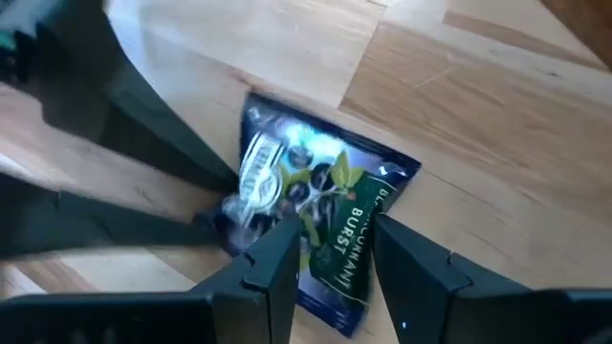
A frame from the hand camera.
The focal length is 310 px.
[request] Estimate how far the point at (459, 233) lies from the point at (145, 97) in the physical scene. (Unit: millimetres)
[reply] 118 millimetres
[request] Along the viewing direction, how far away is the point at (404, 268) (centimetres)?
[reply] 7.8 centimetres
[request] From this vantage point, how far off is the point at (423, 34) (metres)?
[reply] 0.114 metres
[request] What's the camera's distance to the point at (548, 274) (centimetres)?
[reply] 9.7 centimetres
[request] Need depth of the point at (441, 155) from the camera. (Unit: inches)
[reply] 4.3 inches
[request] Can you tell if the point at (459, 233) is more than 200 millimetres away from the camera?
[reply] nope
